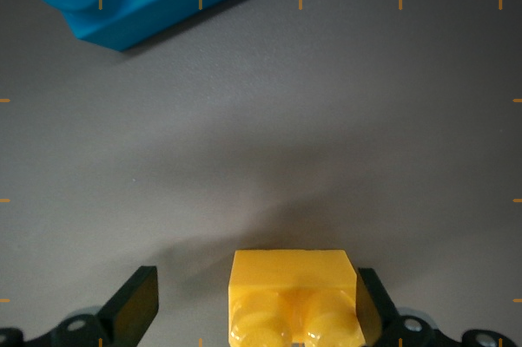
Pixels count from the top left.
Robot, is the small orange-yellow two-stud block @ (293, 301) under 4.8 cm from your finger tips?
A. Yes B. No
A
